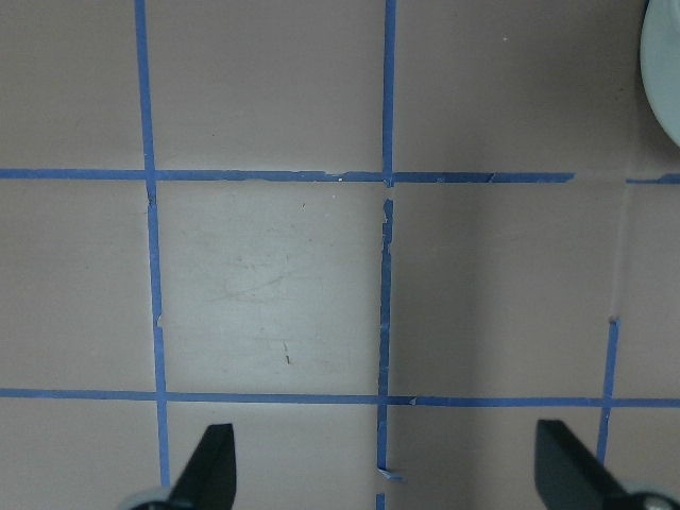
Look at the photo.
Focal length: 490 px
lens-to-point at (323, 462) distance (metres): 0.545
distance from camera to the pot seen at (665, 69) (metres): 0.445
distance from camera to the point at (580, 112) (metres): 0.478
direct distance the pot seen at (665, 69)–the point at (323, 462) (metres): 0.517
